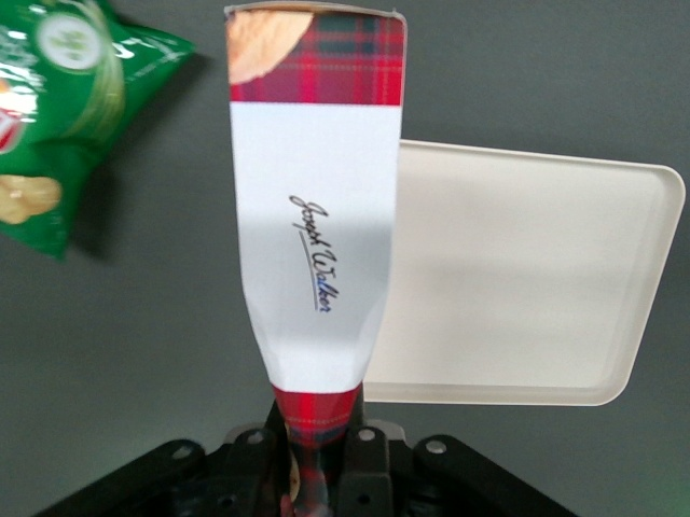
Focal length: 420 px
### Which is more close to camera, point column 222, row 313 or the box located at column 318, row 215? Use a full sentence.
Of the two, point column 222, row 313 and the box located at column 318, row 215, the one nearest the camera is the box located at column 318, row 215.

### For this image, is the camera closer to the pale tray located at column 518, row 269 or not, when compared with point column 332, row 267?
No

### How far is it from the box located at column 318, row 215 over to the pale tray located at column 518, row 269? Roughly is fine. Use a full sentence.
The estimated distance from the pale tray located at column 518, row 269 to the box located at column 318, row 215 is 370 millimeters.

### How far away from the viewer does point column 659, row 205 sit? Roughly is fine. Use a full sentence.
The camera sees point column 659, row 205 at a depth of 416 millimeters.

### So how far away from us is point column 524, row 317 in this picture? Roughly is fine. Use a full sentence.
Point column 524, row 317 has a depth from the camera of 443 millimeters.

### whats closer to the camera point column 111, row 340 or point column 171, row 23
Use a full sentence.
Of point column 111, row 340 and point column 171, row 23, the camera is closer to point column 171, row 23.

